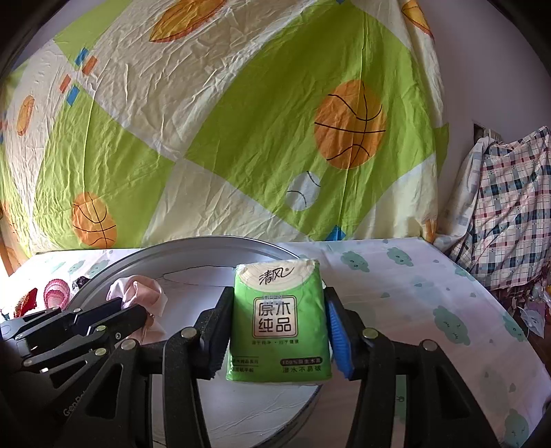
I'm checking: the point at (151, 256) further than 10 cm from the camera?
yes
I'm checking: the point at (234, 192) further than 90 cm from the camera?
no
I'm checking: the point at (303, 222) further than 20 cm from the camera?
yes
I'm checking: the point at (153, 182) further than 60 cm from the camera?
no
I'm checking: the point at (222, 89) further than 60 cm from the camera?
no
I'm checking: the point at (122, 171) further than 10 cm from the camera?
yes
